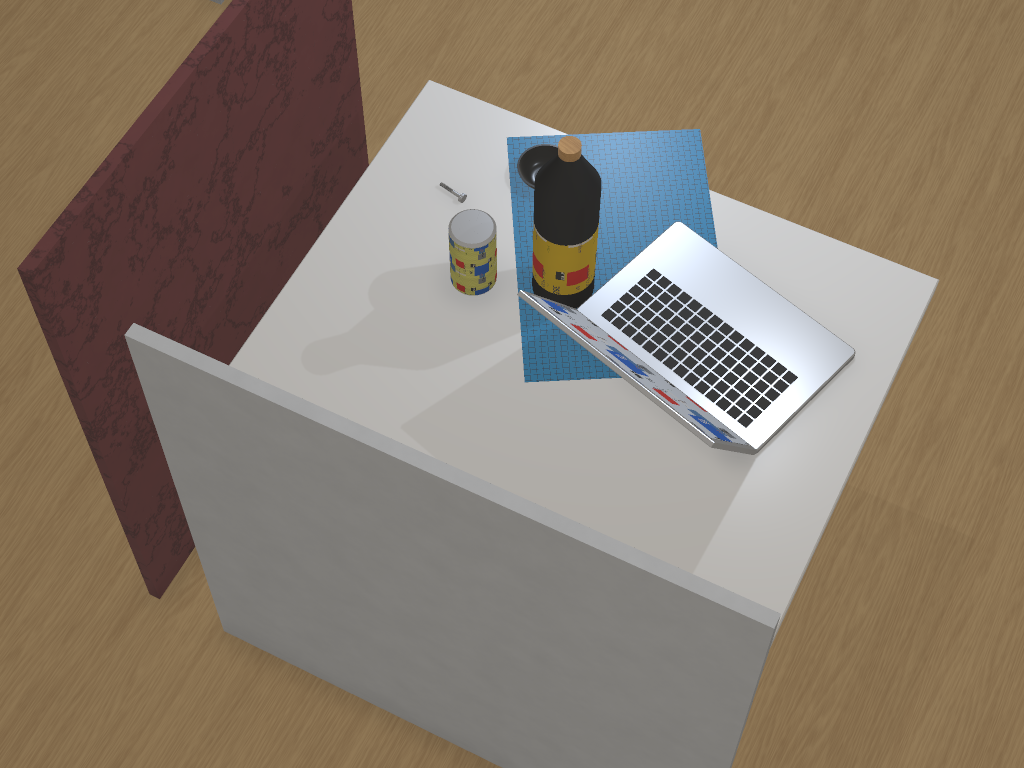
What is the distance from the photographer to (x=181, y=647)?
285.3cm

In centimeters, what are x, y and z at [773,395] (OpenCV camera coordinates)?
(35.5, 1.6, 238.3)

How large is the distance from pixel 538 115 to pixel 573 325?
124.4 centimetres

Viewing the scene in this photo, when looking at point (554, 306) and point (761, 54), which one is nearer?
point (554, 306)

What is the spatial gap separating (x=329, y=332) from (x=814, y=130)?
1.36m

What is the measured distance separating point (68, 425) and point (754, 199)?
4.377 feet

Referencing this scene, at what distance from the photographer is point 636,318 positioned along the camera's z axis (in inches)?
96.40

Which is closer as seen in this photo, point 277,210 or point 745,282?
point 745,282

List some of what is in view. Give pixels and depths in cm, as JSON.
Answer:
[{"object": "can", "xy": [473, 252], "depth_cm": 239.1}, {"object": "laptop", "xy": [704, 341], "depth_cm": 243.0}]

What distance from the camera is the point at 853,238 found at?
3290mm

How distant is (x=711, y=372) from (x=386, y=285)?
0.48 metres

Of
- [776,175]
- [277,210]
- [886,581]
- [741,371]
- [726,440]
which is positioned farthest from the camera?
[776,175]

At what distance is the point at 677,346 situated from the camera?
2426mm

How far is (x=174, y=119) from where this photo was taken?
7.498 ft

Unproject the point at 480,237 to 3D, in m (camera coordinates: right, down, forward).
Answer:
(-0.043, -0.199, 2.386)

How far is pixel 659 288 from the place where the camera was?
247.6 centimetres

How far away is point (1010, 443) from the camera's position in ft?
10.04

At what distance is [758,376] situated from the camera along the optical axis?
7.875 ft
